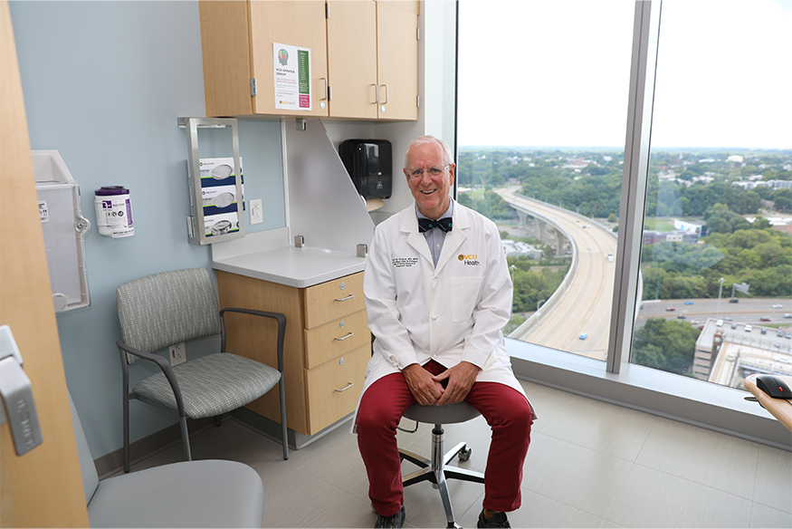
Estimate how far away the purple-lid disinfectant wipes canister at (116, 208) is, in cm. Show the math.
Edges: (115, 185), (115, 237)
Physical span: about 20.9 cm
Apparent span = 237 - 185 = 52 px
Focal length: about 500 px
Distance from the camera = focal length * physical span / apparent span = 500 * 20.9 / 52 = 201.0 cm
